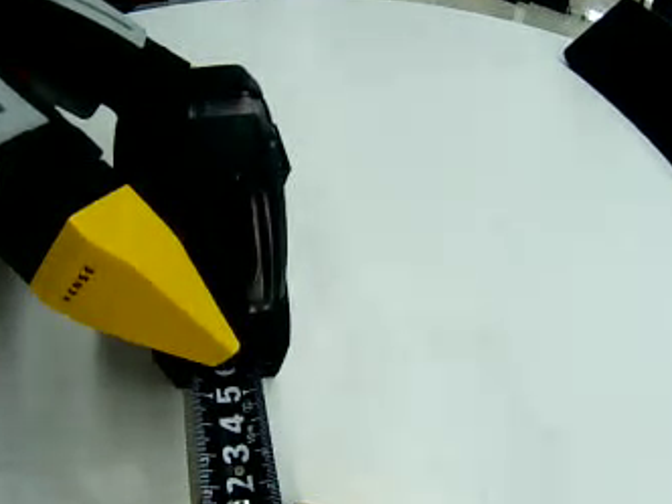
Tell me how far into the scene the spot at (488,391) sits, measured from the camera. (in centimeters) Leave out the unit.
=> 15.1
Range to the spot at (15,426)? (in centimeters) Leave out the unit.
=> 11.2
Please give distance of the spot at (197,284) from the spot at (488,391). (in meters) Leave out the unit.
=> 0.116
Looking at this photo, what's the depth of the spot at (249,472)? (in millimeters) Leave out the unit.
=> 109
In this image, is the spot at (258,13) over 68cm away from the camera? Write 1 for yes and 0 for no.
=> 0
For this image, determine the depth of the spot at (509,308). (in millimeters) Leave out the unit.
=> 178
